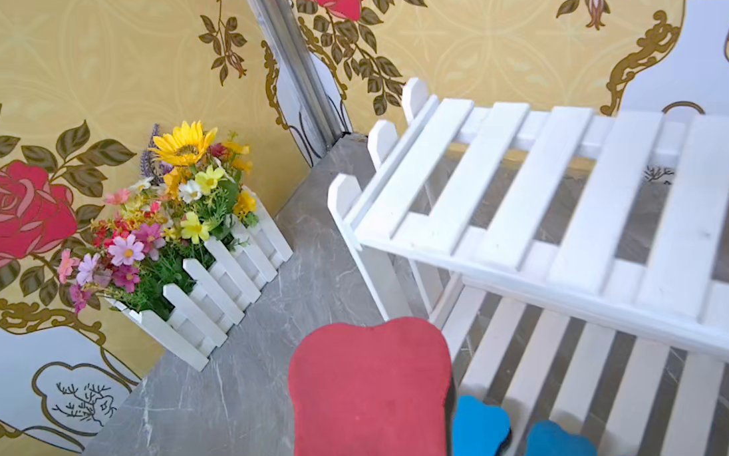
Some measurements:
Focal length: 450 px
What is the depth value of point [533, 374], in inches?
11.6
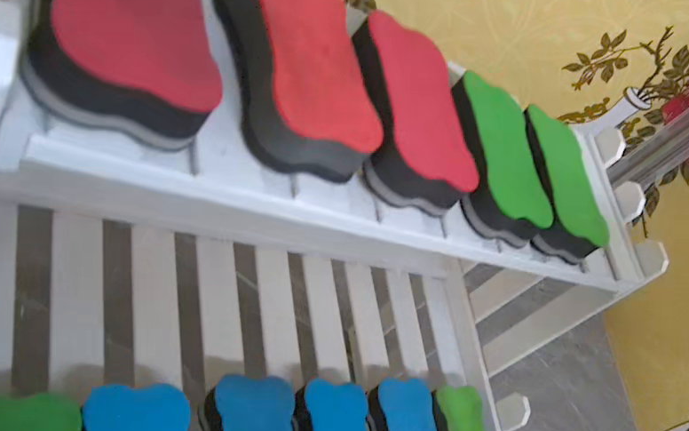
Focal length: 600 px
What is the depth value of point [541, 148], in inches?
10.5
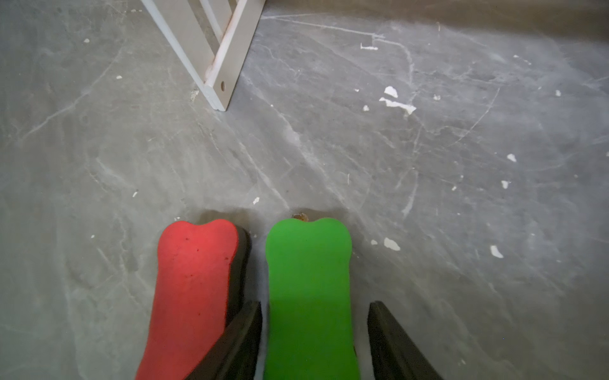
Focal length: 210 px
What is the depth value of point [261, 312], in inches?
3.8
